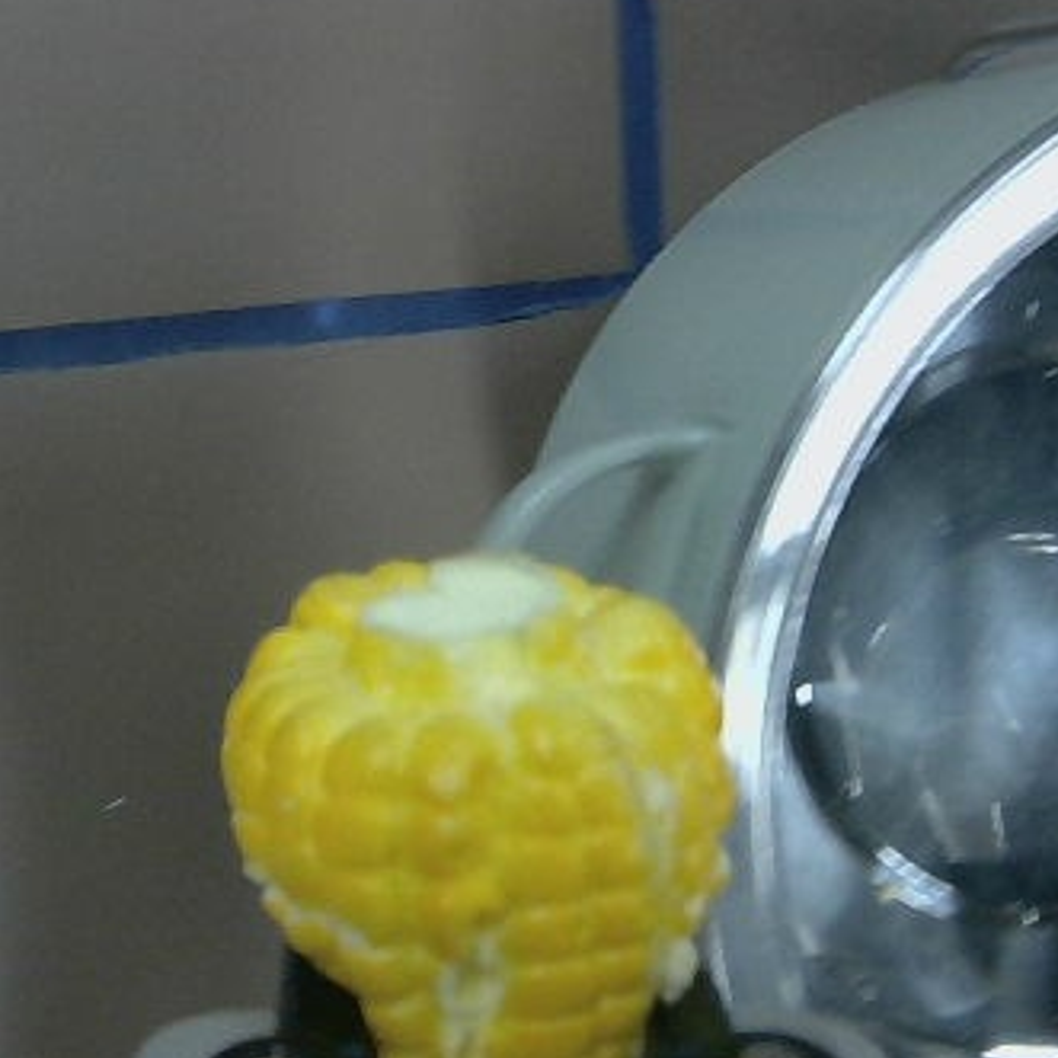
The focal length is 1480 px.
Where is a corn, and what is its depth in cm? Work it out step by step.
Location: (474, 771)
Opposite edges: (247, 867), (723, 867)
Apparent size = 723 - 247 = 476 px
Actual size ~ 4.1 cm
Depth = focal length * actual size / apparent size = 1480 * 4.1 / 476 = 12.7 cm
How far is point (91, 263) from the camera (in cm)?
34.0
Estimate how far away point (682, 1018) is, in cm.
12.3
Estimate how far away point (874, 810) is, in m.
0.335
